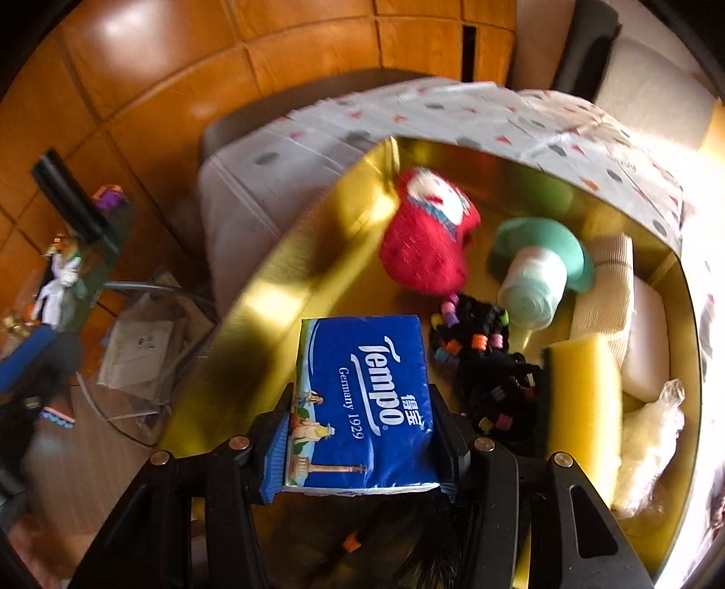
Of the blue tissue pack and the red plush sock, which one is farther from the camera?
The red plush sock
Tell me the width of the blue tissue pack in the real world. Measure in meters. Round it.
0.05 m
